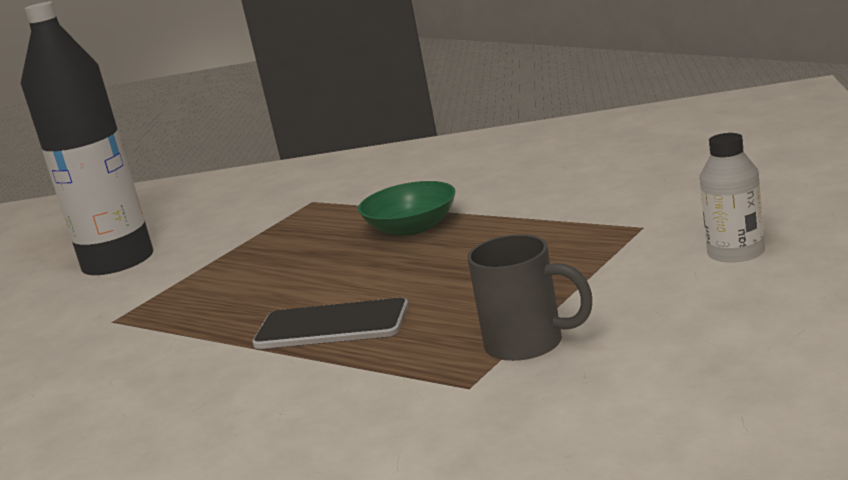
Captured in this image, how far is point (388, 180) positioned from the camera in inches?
58.14

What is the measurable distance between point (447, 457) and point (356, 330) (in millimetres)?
236

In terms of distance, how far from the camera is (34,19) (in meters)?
1.27

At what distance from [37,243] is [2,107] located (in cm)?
481.8

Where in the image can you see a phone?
(332, 323)

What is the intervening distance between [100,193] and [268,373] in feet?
1.31

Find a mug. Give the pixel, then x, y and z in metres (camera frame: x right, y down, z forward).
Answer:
(521,296), at (0.080, 0.047, 0.952)

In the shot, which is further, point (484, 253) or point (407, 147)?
point (407, 147)

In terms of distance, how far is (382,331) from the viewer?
3.471 ft

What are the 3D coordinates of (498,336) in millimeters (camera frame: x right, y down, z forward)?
(63, 81, 972)

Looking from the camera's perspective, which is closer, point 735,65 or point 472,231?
point 472,231

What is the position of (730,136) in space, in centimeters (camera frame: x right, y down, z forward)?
(28.0, -9.5, 105.5)

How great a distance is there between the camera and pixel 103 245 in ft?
4.39

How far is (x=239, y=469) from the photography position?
2.946ft

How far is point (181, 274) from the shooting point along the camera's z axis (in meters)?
1.31

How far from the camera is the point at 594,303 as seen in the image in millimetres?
1048

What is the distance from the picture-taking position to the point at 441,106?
4.43 m

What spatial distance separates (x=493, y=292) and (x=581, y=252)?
226mm

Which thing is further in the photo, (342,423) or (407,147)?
(407,147)
